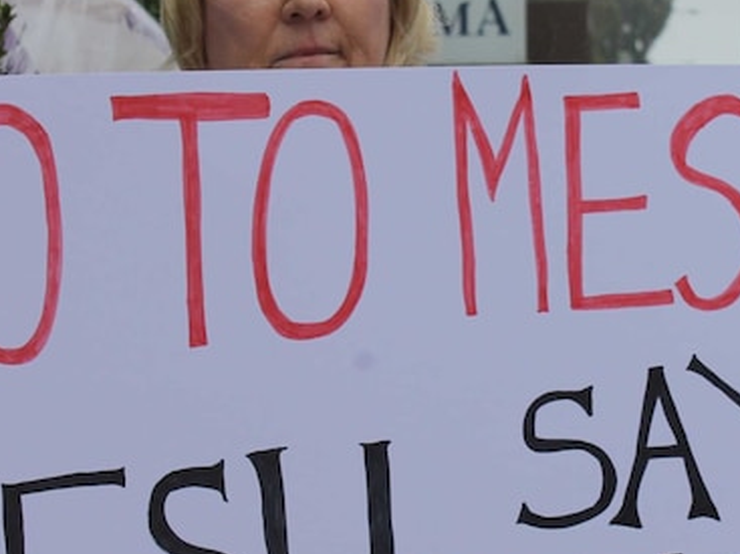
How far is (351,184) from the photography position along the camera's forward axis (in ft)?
6.70

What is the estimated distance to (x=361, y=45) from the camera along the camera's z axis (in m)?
2.15

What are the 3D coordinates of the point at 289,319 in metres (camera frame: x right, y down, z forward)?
(-0.08, 0.04, 1.99)

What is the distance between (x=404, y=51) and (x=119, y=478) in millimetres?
632

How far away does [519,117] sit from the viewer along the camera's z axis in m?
2.10

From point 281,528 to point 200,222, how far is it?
33cm

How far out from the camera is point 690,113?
2135 mm

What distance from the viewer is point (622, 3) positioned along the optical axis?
69897mm

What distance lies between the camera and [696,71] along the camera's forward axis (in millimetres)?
2136

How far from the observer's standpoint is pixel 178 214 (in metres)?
2.02

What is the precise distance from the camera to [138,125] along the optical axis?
2028 mm

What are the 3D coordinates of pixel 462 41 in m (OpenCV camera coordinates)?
(0.48, -1.22, 9.89)

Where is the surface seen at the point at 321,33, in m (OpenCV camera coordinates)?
(-0.05, -0.27, 2.12)

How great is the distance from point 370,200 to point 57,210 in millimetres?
325

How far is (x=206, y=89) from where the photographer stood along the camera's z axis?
204 cm
